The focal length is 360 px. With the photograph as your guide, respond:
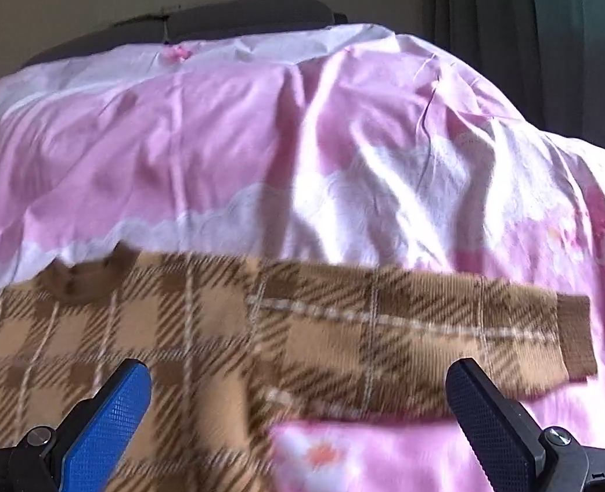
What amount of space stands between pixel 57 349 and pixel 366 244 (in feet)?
1.01

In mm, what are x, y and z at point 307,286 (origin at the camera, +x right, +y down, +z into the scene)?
(4, 34, 305)

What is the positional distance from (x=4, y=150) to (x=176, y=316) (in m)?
0.42

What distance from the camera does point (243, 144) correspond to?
380 millimetres

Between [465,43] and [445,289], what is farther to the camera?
[465,43]

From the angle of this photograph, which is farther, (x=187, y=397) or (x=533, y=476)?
(x=187, y=397)

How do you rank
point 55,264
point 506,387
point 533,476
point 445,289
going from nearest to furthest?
point 533,476 < point 506,387 < point 445,289 < point 55,264

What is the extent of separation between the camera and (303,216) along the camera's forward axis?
336 millimetres

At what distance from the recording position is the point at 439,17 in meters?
1.68

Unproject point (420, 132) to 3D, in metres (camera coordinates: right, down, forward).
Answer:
(0.127, -0.123, 0.359)

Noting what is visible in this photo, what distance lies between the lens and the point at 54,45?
149.3 centimetres

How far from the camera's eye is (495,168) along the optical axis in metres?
0.33

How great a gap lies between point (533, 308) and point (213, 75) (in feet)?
1.54

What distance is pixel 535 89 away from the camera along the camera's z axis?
1219 mm

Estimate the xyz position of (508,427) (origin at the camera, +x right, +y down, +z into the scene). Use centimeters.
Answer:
(5.3, 4.5, 7.1)

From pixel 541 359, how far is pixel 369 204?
216mm

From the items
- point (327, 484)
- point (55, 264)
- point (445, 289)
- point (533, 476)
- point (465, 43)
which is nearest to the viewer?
point (533, 476)

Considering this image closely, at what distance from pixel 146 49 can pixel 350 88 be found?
384mm

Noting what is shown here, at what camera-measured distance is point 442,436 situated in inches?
8.44

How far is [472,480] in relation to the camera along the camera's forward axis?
0.18 m

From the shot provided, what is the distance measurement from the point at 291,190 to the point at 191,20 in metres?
1.75

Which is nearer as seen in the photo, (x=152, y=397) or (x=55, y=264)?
(x=152, y=397)

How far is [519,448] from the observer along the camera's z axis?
6.2 centimetres
